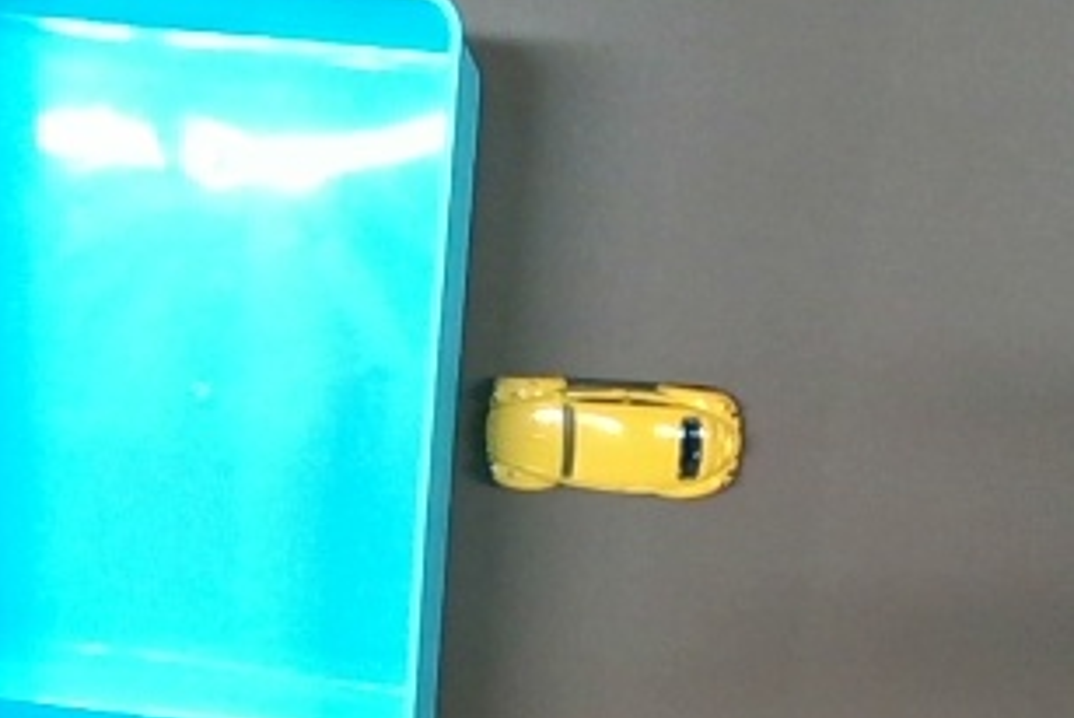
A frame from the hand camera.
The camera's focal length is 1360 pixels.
In this image, is the car at (617, 439) narrower than 80 mm? True or false?
Answer:
True.
Looking at this photo, what's the depth of the car at (617, 439) in mm? A rough figure will do. Number only.
Answer:
552
For the log: distance between the car at (617, 439) and the bin at (449, 337) in mm? A rough figure will do. Number only.
Answer:
79
How big is the car at (617, 439) along its longest side in mm? A rough figure will do. Number only.
Answer:
107
